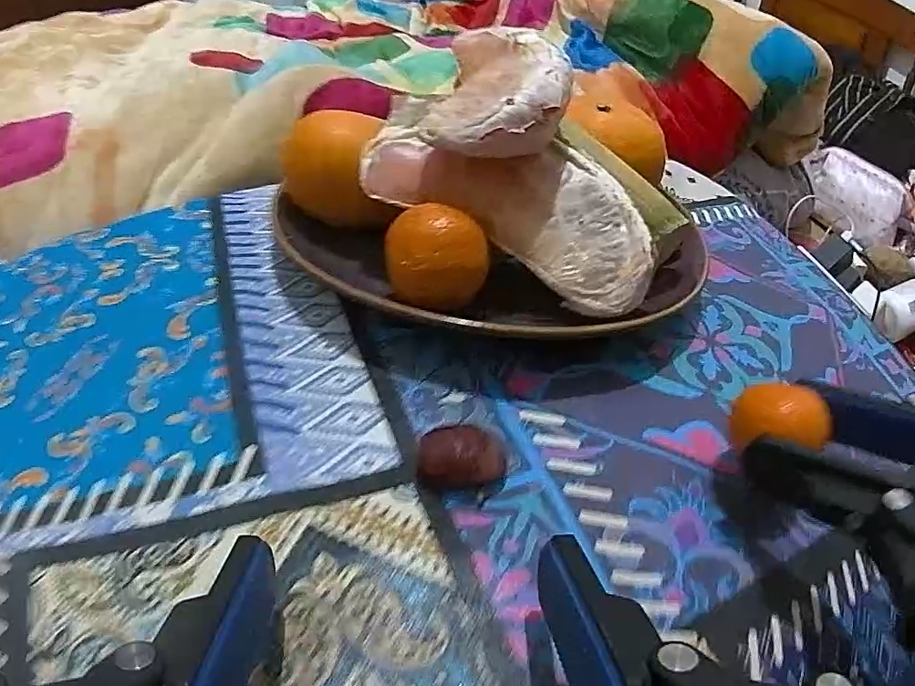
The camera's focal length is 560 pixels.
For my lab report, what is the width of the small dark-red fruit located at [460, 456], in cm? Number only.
2.6

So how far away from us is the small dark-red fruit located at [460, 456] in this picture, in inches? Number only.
6.0

